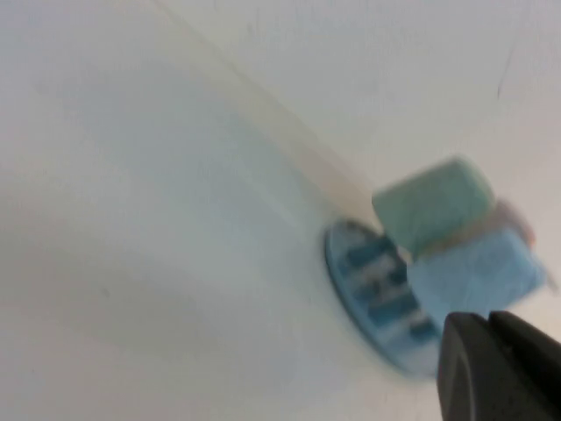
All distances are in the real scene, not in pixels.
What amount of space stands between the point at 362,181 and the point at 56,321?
43.8cm

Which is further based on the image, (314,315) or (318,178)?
(318,178)

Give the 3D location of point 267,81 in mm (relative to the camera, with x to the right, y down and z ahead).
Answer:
(-9, -136, 530)

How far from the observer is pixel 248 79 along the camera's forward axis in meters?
0.53

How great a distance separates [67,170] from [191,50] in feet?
0.76

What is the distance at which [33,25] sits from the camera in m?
0.33

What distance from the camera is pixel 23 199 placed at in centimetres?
24.3

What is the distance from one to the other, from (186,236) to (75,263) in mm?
80

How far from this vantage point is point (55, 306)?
0.22m

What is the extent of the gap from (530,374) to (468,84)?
1.678 ft

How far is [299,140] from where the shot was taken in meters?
0.53

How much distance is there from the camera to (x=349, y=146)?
1.935 feet

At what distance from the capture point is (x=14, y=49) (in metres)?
0.30

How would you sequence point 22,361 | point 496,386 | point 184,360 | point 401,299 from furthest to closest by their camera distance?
point 401,299 > point 184,360 > point 22,361 > point 496,386

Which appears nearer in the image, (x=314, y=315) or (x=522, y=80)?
(x=314, y=315)

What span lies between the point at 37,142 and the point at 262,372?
16.9 centimetres

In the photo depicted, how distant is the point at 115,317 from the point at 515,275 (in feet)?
0.81

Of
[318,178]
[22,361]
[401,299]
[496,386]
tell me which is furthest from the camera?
[318,178]

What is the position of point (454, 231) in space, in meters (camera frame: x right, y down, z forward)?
(0.124, 0.010, 0.371)

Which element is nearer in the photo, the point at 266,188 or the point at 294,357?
the point at 294,357

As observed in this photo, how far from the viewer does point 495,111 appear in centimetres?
57.4

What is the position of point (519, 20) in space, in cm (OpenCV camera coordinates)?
(22.9, -18.6, 50.4)

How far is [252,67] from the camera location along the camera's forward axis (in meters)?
0.52
